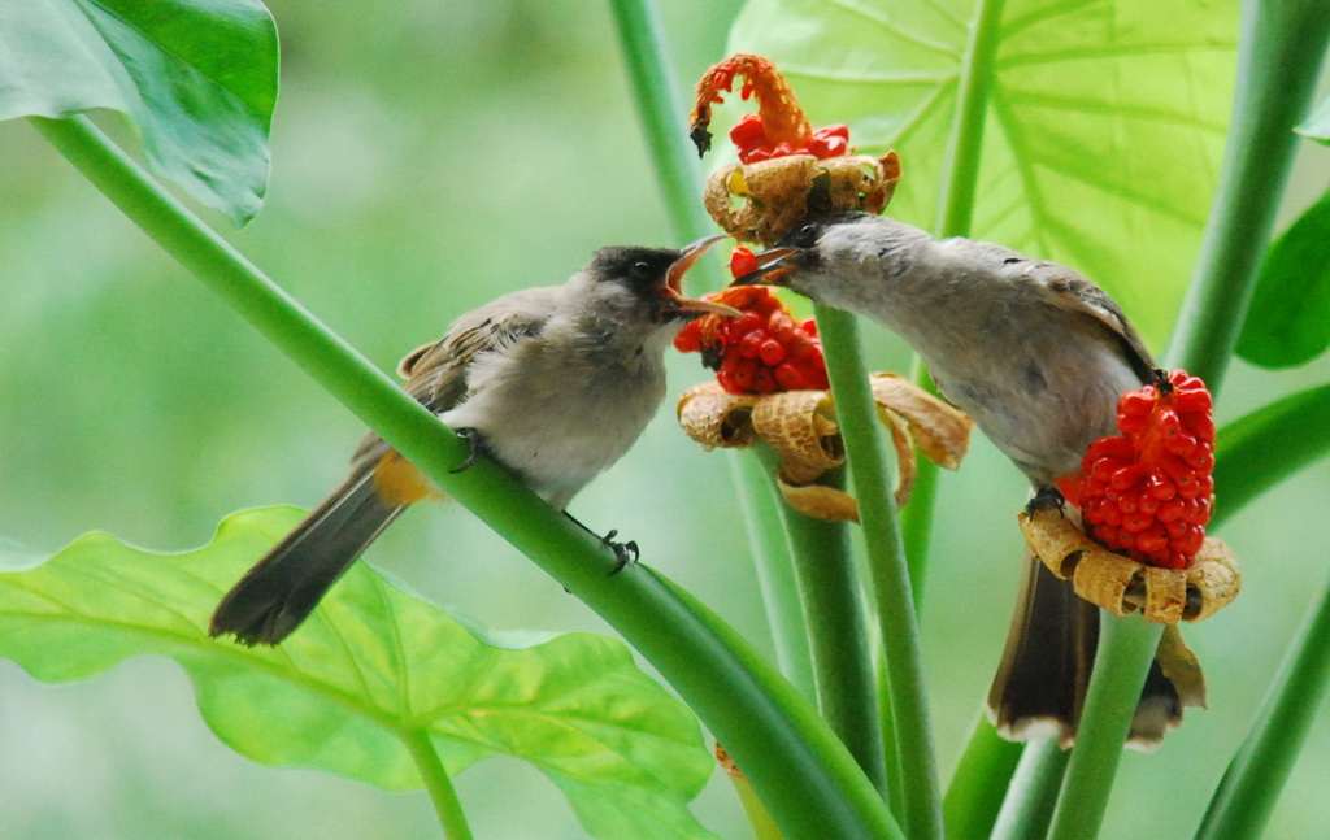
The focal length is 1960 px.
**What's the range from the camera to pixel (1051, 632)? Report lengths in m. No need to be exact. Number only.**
0.64

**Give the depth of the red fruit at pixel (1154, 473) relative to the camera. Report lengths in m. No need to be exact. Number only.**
0.53

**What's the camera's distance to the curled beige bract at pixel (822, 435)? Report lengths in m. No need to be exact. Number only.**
0.59

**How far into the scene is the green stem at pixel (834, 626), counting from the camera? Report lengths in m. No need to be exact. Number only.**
0.61

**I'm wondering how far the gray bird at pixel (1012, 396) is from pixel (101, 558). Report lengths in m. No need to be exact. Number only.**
0.28

